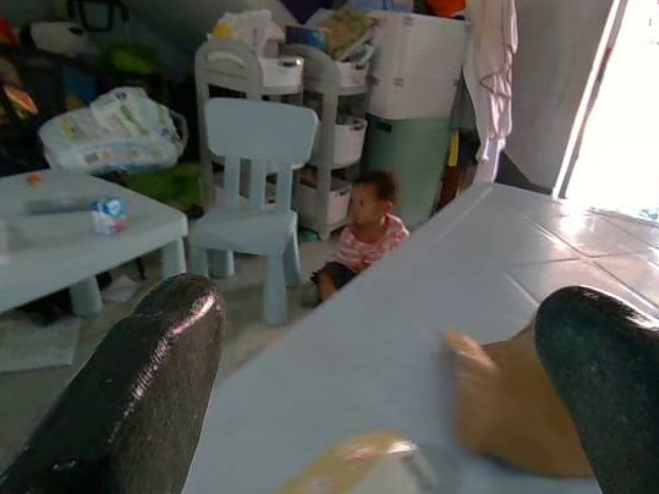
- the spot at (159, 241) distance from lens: 1092 mm
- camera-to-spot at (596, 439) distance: 81 mm
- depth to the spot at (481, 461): 237 mm
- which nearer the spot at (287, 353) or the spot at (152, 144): the spot at (287, 353)
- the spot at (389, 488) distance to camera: 191 mm
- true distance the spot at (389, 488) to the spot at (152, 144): 1580 mm
